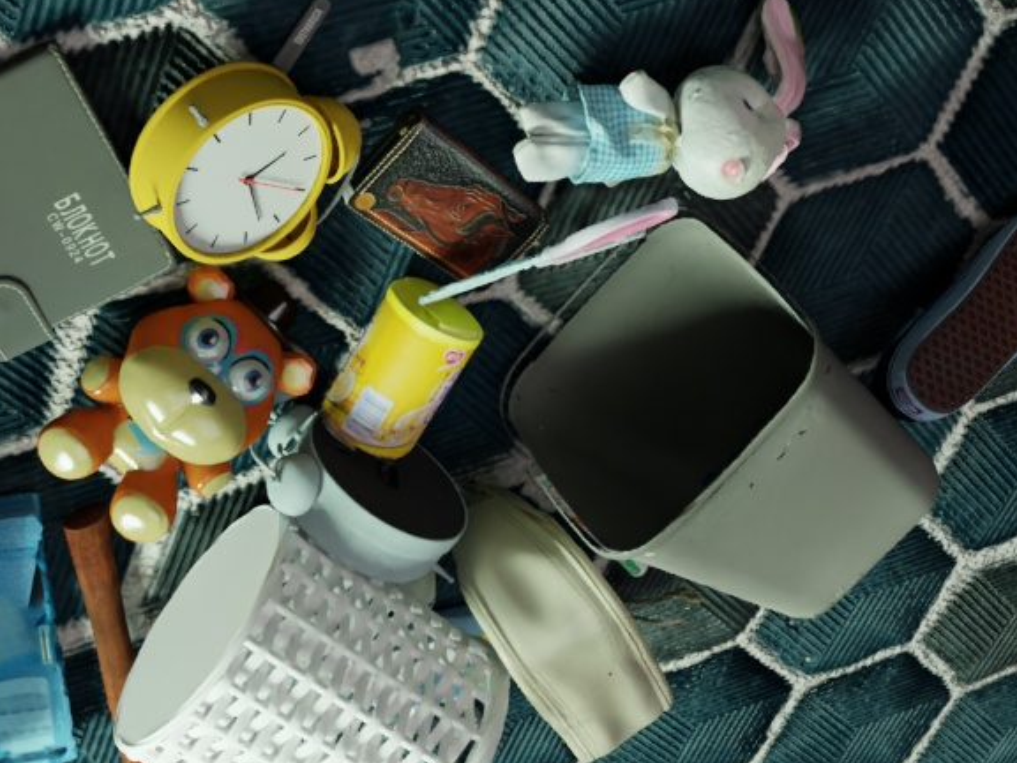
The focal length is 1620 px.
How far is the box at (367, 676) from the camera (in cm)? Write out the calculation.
Edges: (246, 647), (492, 655)
Real span parallel to the image plane ≈ 18.1 cm
Span in pixels = √((492 − 246)² + (655 − 647)²) = 246 px
Distance from the camera = focal length × real span ÷ span in pixels = 1620 × 18.1 ÷ 246 = 119.2 cm
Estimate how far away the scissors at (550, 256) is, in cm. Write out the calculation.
Edges: (419, 297), (679, 210)
Real span parallel to the image plane ≈ 17.3 cm
Span in pixels = √((679 − 419)² + (297 − 210)²) = 274 px
Distance from the camera = focal length × real span ÷ span in pixels = 1620 × 17.3 ÷ 274 = 102.3 cm
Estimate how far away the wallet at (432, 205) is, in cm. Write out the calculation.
Edges: (376, 147), (519, 254)
Real span parallel to the image plane ≈ 11.1 cm
Span in pixels = √((519 − 376)² + (254 − 147)²) = 179 px
Distance from the camera = focal length × real span ÷ span in pixels = 1620 × 11.1 ÷ 179 = 100.5 cm
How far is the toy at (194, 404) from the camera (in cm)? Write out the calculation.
Edges: (45, 468), (233, 282)
Real span parallel to the image plane ≈ 16.1 cm
Span in pixels = √((233 − 45)² + (468 − 282)²) = 264 px
Distance from the camera = focal length × real span ÷ span in pixels = 1620 × 16.1 ÷ 264 = 98.8 cm
